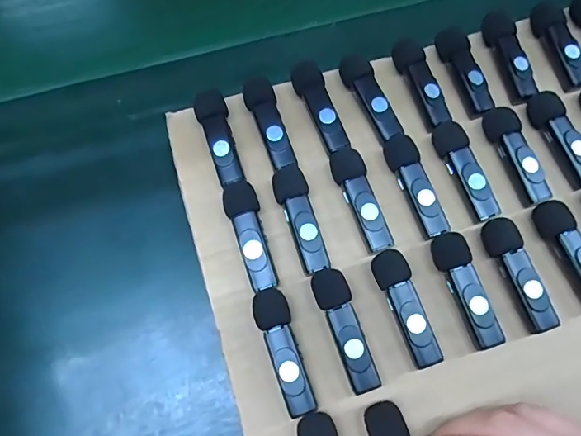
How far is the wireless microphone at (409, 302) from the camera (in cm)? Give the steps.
Edges: (382, 251), (435, 363)
True span across the line of sight ~ 6.8 cm
Span in the image = sqrt((435 - 382)**2 + (363 - 251)**2) = 124 px
Focal length ~ 460 px
Depth = focal length * true span / span in the image = 460 * 6.8 / 124 = 25.2 cm
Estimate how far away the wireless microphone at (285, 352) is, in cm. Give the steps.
Edges: (264, 290), (302, 416)
True span across the line of sight ~ 7.0 cm
Span in the image = sqrt((302 - 264)**2 + (416 - 290)**2) = 132 px
Depth = focal length * true span / span in the image = 460 * 7.0 / 132 = 24.4 cm
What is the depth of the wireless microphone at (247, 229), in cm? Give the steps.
Edges: (233, 181), (266, 289)
True span across the line of sight ~ 6.4 cm
Span in the image = sqrt((266 - 233)**2 + (289 - 181)**2) = 113 px
Depth = focal length * true span / span in the image = 460 * 6.4 / 113 = 26.1 cm
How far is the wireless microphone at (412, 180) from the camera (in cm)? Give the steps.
Edges: (392, 136), (441, 233)
True span across the line of sight ~ 6.5 cm
Span in the image = sqrt((441 - 392)**2 + (233 - 136)**2) = 109 px
Depth = focal length * true span / span in the image = 460 * 6.5 / 109 = 27.4 cm
